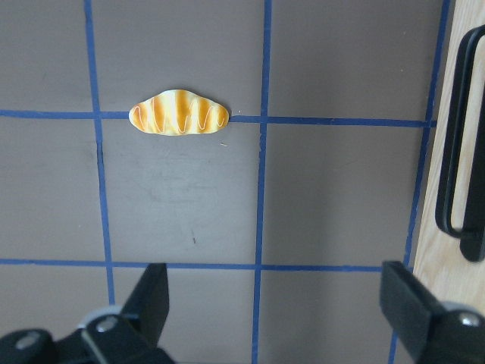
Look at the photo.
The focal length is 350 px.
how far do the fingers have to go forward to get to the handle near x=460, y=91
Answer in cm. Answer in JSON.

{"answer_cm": 17.1}

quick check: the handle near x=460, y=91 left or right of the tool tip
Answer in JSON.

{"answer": "right"}

